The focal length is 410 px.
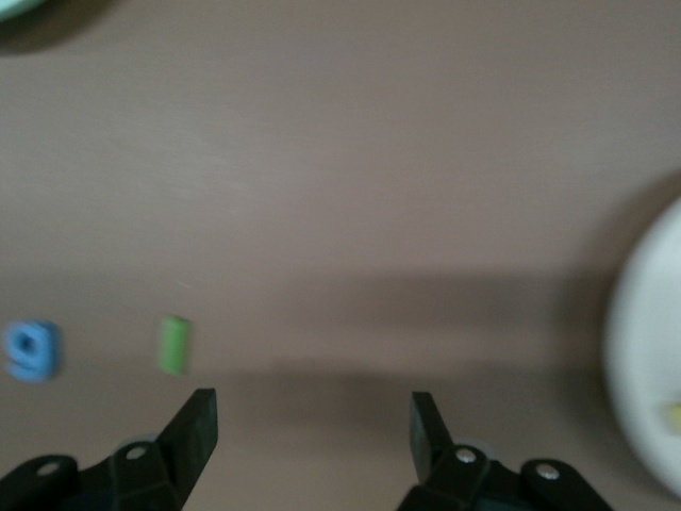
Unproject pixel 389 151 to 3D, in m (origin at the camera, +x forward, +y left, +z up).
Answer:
(0.223, -0.025, 0.057)

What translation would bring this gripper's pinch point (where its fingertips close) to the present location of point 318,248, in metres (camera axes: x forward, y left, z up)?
(0.065, 0.003, 0.065)

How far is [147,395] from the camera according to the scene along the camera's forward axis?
0.241m

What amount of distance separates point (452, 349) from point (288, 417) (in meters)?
0.102

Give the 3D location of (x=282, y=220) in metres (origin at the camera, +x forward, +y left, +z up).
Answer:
(0.229, 0.034, 0.020)

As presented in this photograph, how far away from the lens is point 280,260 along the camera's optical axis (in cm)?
23.0

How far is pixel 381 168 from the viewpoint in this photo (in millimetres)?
224

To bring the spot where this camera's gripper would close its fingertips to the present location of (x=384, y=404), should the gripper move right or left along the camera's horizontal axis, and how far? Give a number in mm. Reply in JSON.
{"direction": "right", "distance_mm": 34}

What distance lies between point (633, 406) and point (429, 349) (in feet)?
0.347

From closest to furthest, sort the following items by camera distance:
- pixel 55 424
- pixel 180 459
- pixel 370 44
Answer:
pixel 180 459
pixel 370 44
pixel 55 424

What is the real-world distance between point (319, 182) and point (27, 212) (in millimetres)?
170

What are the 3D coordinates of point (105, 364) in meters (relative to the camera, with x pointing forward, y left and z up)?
(0.240, 0.140, -0.063)

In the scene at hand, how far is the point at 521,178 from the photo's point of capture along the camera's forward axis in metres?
0.221

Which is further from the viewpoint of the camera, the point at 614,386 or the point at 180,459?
the point at 614,386

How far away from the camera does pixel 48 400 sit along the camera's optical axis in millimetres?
244

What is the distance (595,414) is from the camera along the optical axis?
0.751 ft

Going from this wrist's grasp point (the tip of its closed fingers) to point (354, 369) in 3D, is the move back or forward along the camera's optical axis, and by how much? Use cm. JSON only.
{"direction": "forward", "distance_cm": 7.0}

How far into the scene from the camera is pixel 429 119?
22.1 centimetres

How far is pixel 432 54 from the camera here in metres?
0.218

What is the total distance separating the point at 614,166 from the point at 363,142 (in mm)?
135

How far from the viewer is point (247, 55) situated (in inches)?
8.76

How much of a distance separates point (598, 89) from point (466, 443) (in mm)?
206

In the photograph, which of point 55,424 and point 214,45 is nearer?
point 214,45

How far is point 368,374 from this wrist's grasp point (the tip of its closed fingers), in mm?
75

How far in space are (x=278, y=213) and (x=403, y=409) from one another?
5.18 inches

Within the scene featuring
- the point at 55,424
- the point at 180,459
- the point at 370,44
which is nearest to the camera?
the point at 180,459
